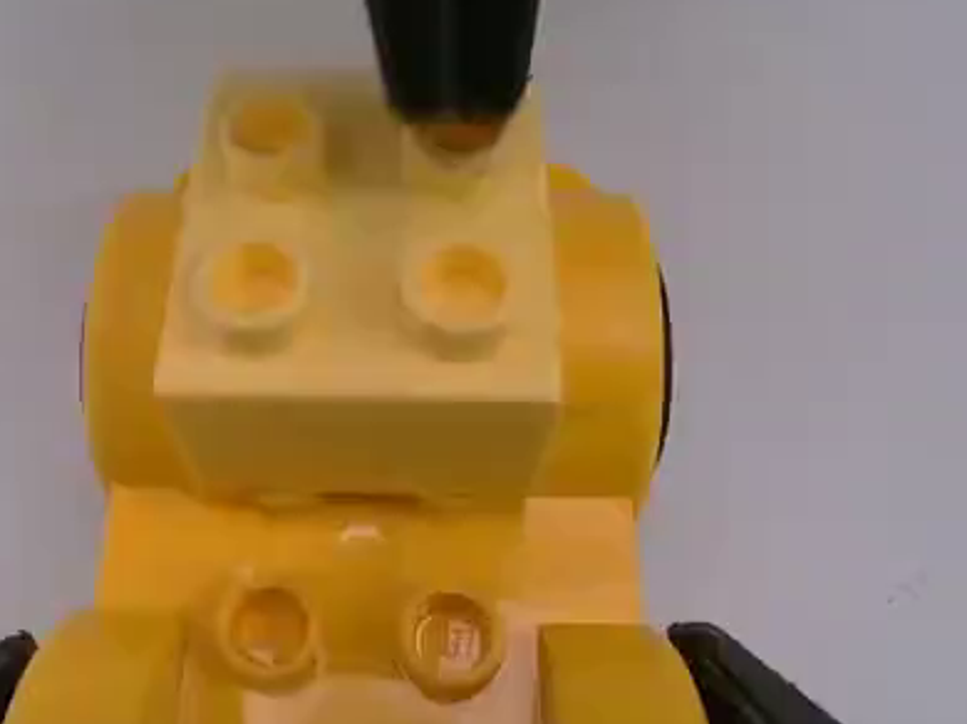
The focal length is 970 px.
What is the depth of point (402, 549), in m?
0.092
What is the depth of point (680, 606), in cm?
11.0
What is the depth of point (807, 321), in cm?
12.6
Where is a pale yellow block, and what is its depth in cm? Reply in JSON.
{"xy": [358, 355], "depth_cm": 8.0}
